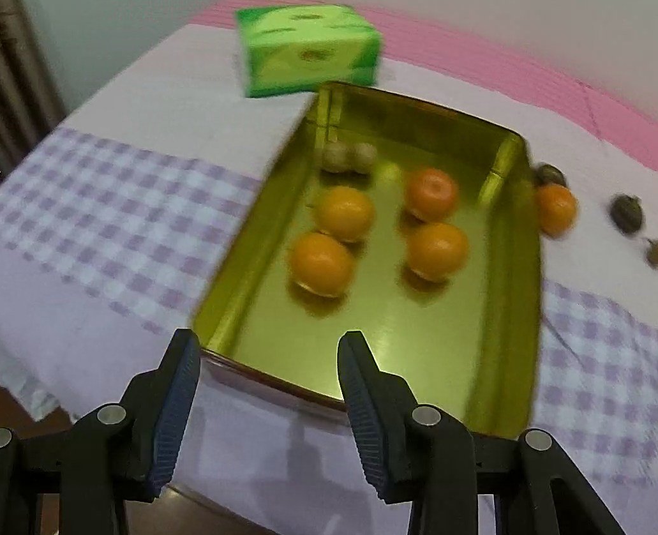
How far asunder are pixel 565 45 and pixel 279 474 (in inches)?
23.82

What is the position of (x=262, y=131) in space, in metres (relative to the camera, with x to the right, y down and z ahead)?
(-0.056, -0.119, 0.326)

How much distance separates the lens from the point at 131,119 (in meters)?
0.327

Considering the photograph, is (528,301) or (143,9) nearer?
(528,301)

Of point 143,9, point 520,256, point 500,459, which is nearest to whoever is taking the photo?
point 500,459

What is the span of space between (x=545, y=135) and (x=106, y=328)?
451 millimetres

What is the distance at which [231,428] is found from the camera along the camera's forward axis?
19.9cm

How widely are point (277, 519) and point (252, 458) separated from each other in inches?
1.48

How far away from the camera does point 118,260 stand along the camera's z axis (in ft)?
0.805

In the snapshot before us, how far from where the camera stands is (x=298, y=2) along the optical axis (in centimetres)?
50.5

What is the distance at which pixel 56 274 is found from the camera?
23.3cm

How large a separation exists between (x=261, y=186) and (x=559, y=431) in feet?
0.814

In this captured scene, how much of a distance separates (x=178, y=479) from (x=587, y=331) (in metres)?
0.288

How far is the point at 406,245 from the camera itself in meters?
0.275

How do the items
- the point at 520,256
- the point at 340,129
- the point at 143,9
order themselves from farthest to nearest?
the point at 143,9, the point at 340,129, the point at 520,256

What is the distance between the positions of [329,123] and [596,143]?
0.336 m

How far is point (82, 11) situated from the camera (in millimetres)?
616

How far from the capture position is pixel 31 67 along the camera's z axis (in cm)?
73.7

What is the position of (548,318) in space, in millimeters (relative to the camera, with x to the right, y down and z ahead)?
(160, 39, 251)

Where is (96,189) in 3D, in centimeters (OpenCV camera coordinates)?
(-19.0, -6.3, 27.8)

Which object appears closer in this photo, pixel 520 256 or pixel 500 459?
pixel 500 459

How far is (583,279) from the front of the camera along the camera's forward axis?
27.2 cm
